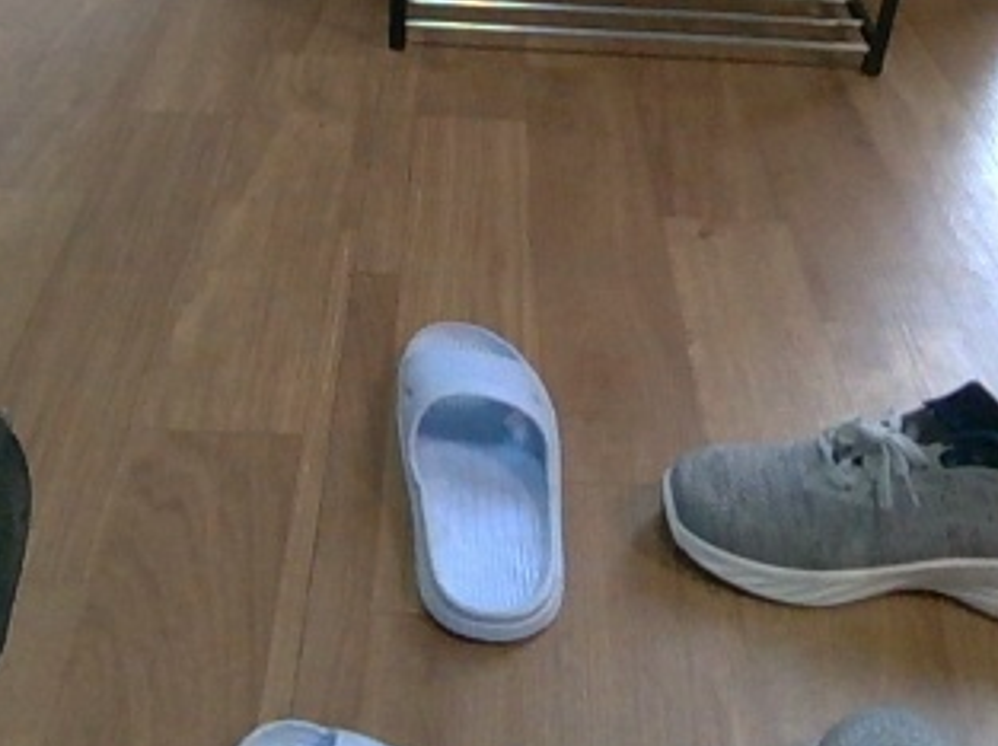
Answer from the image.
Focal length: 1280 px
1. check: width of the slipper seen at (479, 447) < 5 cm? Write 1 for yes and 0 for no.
0
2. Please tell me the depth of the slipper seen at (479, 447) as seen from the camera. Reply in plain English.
Estimated at 76 cm.
